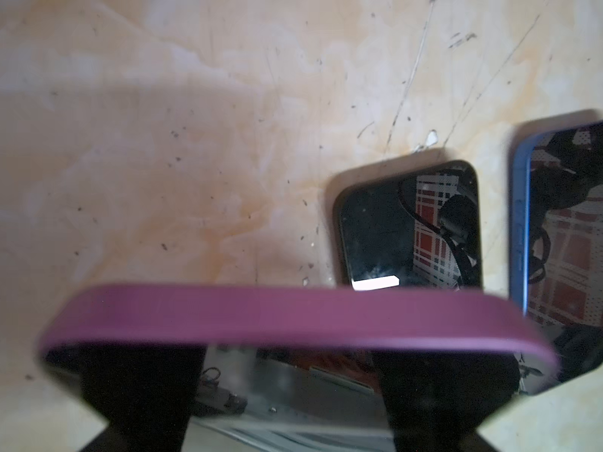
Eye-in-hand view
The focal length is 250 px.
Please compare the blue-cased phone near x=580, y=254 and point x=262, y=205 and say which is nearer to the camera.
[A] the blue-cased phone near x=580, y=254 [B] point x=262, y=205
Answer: B
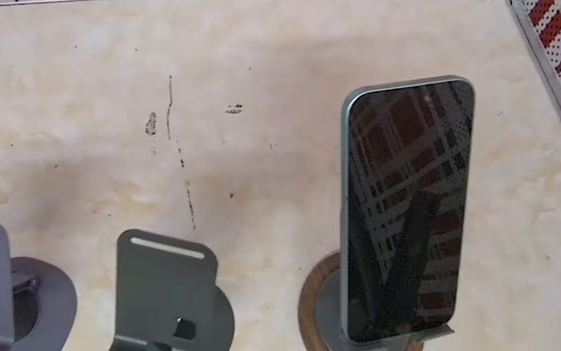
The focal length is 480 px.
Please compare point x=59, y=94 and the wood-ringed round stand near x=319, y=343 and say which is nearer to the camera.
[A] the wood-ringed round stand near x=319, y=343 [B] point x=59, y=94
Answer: A
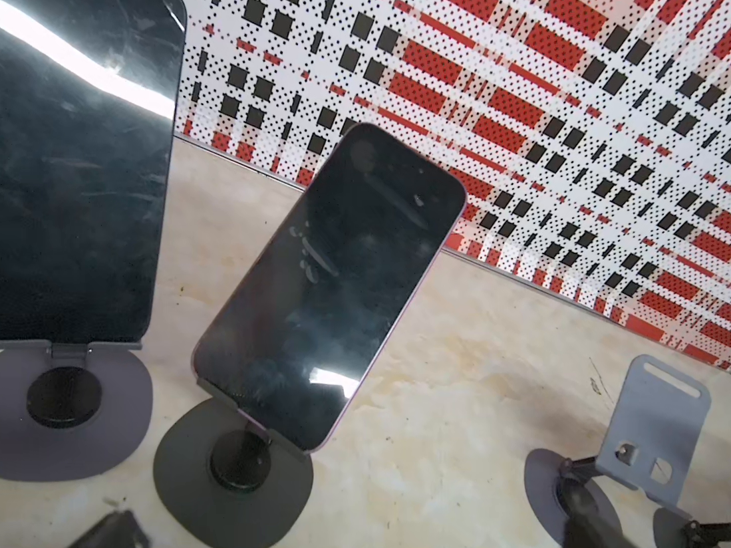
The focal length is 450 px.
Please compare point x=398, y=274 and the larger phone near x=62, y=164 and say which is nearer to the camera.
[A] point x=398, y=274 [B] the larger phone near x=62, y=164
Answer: B
